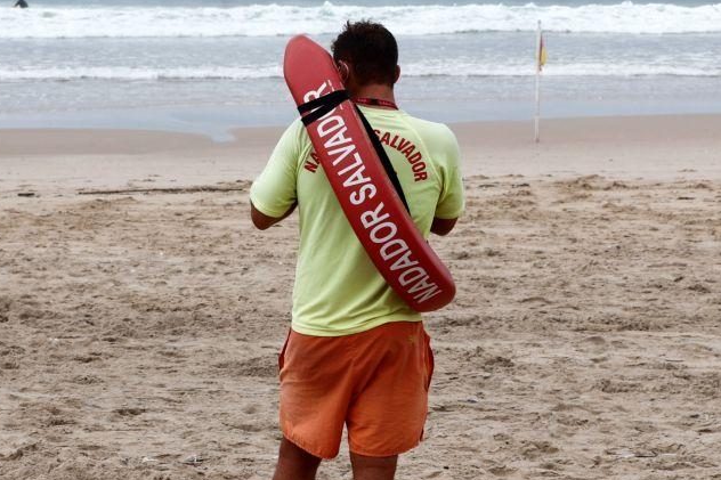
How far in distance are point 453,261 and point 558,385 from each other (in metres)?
4.11

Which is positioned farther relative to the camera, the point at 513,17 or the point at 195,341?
the point at 513,17

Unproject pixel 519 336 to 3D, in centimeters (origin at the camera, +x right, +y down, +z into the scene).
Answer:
(78, 47, 1252)

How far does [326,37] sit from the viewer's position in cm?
5568

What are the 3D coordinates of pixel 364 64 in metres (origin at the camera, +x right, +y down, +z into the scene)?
(0.01, -0.44, 6.36)

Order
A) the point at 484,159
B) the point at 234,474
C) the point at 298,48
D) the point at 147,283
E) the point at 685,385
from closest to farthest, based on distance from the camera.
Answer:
1. the point at 298,48
2. the point at 234,474
3. the point at 685,385
4. the point at 147,283
5. the point at 484,159

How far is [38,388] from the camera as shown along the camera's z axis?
1091 centimetres

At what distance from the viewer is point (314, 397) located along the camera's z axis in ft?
21.4

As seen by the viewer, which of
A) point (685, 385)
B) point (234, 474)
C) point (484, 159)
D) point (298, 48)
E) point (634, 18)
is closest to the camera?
point (298, 48)

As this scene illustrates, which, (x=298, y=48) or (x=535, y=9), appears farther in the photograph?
(x=535, y=9)

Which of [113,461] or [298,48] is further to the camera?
[113,461]

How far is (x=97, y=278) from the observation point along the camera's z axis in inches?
562

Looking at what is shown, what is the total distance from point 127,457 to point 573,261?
623cm

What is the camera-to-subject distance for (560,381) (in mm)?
11248

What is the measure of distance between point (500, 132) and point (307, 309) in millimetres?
21169

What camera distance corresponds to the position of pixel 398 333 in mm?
6408

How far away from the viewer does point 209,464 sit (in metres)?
9.34

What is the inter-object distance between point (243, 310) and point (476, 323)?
1236mm

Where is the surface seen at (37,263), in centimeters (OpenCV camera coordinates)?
(-186, 14, 1473)

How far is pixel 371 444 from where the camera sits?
255 inches

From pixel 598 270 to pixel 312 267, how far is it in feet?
27.8

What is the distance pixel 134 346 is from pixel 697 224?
19.8 feet

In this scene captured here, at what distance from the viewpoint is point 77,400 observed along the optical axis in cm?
1061
